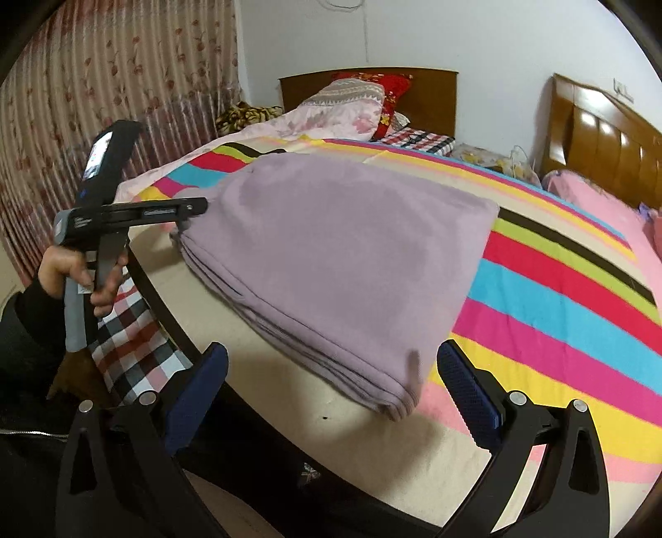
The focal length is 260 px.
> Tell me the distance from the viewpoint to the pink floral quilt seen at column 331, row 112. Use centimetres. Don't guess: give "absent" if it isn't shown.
Roughly 121.4 centimetres from the viewpoint.
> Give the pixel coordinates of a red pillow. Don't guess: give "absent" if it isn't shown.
column 393, row 95
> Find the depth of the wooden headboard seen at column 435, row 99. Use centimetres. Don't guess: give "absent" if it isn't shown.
Approximately 124.7 centimetres.
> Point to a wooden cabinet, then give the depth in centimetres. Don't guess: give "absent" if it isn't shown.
absent
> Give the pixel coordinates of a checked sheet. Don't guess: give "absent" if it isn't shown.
column 133, row 339
